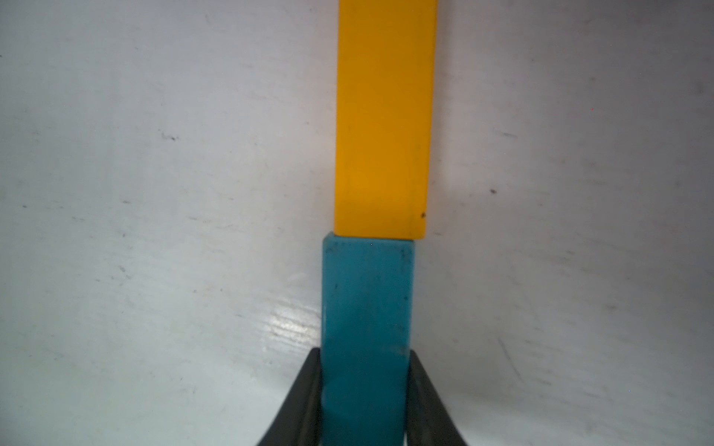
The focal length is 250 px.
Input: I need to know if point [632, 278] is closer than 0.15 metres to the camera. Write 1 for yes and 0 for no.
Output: 1
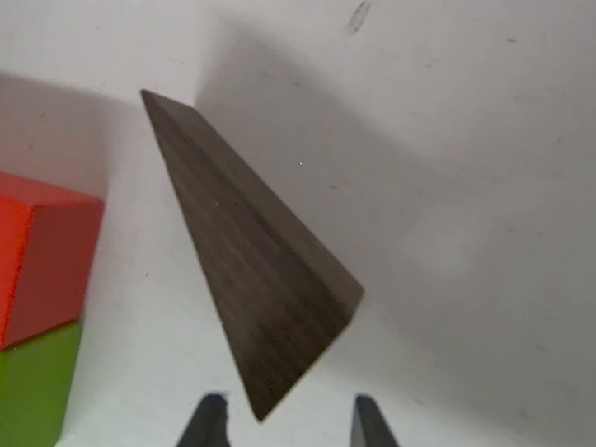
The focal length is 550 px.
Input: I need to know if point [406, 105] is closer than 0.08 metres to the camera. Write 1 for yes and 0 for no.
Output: 0
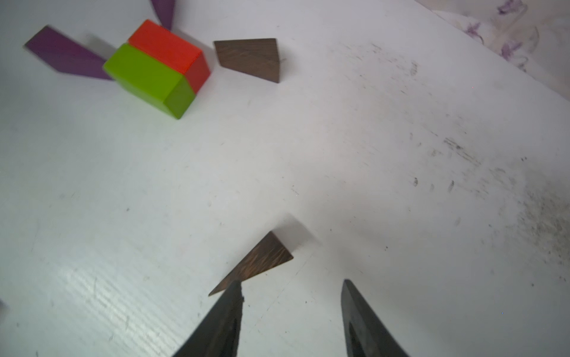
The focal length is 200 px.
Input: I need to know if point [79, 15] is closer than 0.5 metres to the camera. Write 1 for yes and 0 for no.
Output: 1
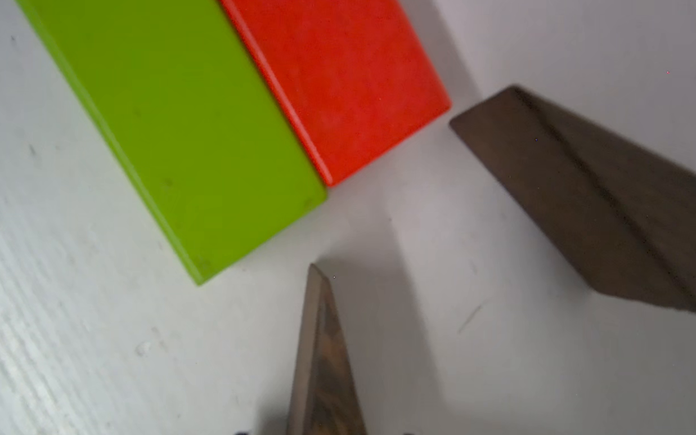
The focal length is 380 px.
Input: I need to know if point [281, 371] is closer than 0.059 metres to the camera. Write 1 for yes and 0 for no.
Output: 0
